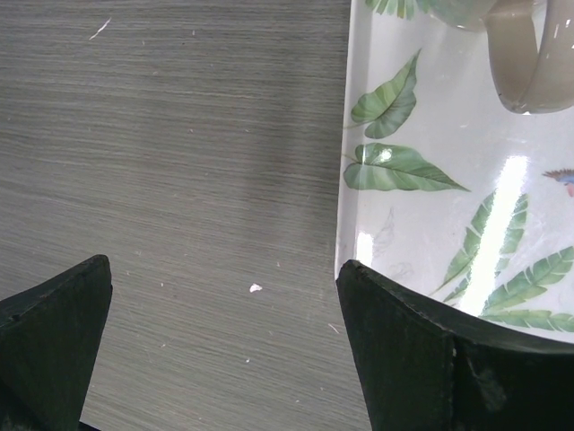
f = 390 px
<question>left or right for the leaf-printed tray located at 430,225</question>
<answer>right</answer>
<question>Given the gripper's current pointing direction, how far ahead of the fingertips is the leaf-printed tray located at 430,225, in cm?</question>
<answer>7.3</answer>
